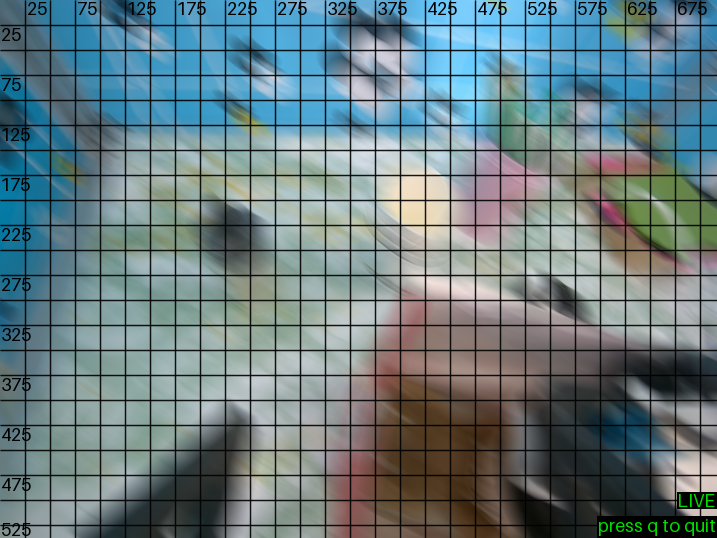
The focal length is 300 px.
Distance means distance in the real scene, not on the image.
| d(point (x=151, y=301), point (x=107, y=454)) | 14.9 cm. |
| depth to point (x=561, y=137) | 64.5 cm. |
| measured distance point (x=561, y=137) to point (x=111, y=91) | 87.9 cm. |
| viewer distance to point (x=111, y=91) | 50.7 cm. |
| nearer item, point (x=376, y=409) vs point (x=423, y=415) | Point (x=376, y=409). |
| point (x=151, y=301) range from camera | 40.8 cm. |
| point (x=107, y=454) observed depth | 33.9 cm. |
